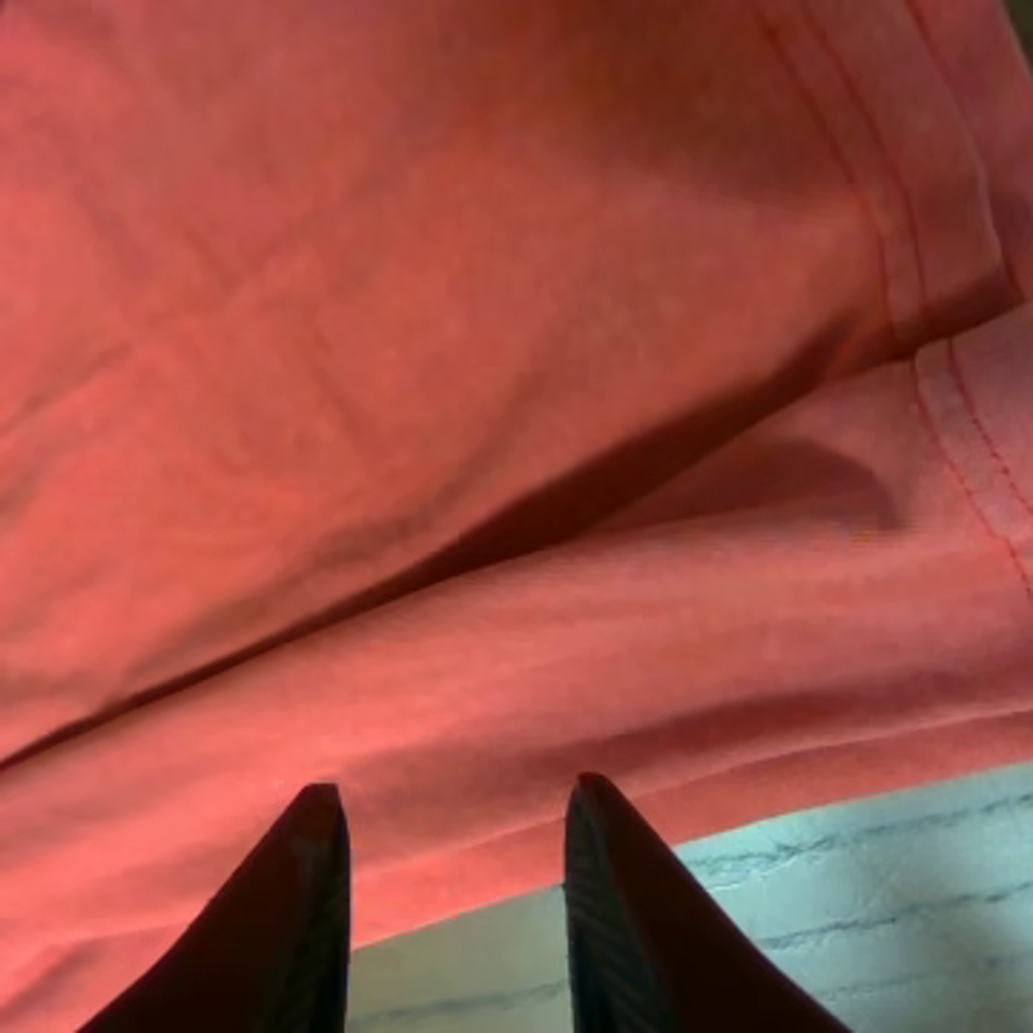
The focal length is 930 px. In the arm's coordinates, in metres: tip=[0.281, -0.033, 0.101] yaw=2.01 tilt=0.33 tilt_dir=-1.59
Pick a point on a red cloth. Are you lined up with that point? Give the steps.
Red cloth: pixel (431, 403)
Spot straight below the gripper: (597, 557)
Gap right in the picture ≈ -0.040 m
Gap up in the picture ≈ 0.026 m
Picture right, in the arm's axes = (cos(yaw), sin(yaw)) = (cos(2.01), sin(2.01)) = (-0.425, 0.905)
Picture up, in the arm's axes = (-sin(yaw), cos(yaw)) = (-0.905, -0.425)
Move = gap right · picture right + gap up · picture up = -0.040 · (-0.425, 0.905) + 0.026 · (-0.905, -0.425) = (-0.007, -0.047) m
New position = tip + move = (0.281, -0.033) + (-0.007, -0.047) = (0.274, -0.080) m
Distance to move = √((-0.007)² + (-0.047)²) = 0.048 m
Lined up (within 0.02 m)? 0.048 ≥ 0.02, so no
